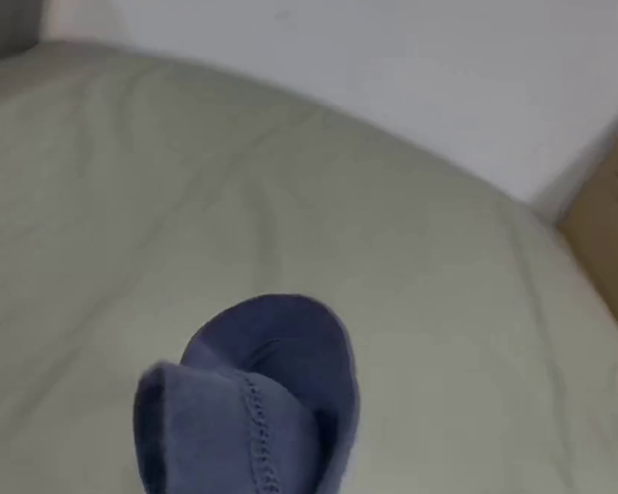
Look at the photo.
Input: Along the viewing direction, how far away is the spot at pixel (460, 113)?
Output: 106 cm
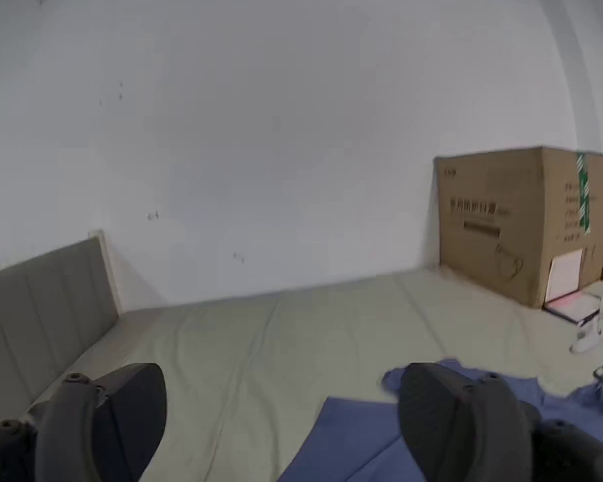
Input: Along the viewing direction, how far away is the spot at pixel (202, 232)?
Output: 110 cm
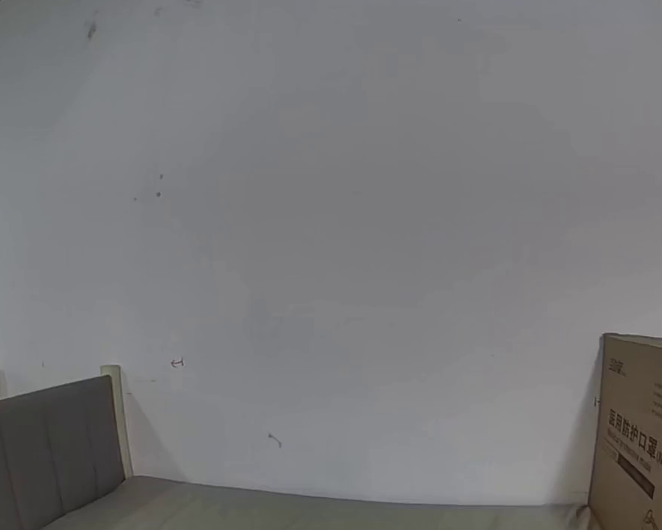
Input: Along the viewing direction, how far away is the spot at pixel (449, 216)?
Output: 111 cm
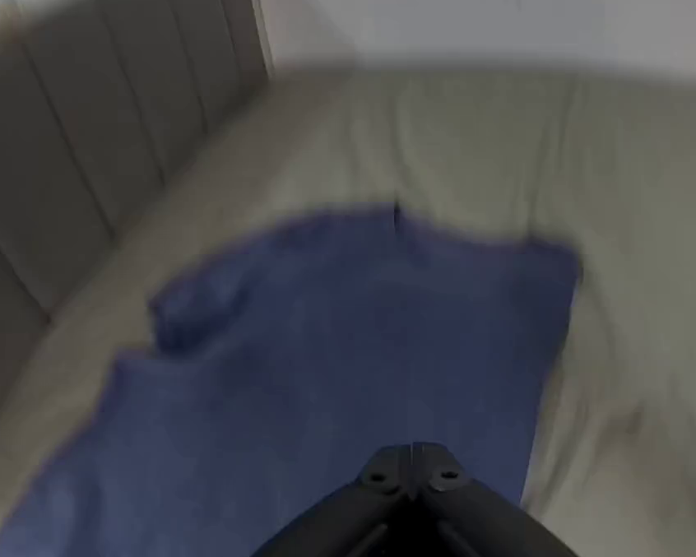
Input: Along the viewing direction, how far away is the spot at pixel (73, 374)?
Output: 47 cm
